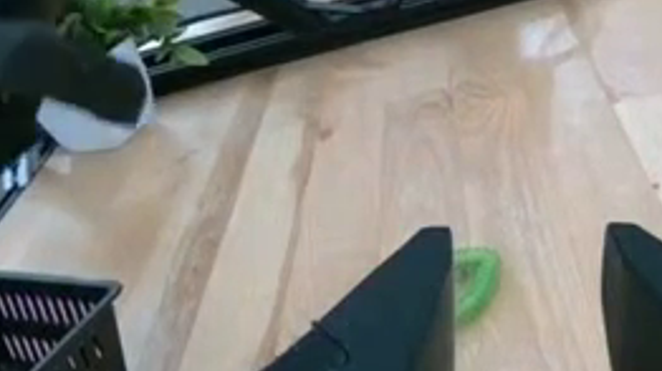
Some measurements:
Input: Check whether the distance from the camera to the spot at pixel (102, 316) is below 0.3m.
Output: no
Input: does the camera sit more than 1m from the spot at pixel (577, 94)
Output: no
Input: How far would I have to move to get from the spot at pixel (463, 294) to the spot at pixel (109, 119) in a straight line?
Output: roughly 0.168m
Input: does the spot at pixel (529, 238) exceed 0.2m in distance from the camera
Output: yes
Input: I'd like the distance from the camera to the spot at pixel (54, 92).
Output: roughly 0.268m
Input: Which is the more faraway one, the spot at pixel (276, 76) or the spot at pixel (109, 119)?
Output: the spot at pixel (276, 76)
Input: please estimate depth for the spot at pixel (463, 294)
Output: roughly 0.362m
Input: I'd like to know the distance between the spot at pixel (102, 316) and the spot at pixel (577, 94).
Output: roughly 0.294m
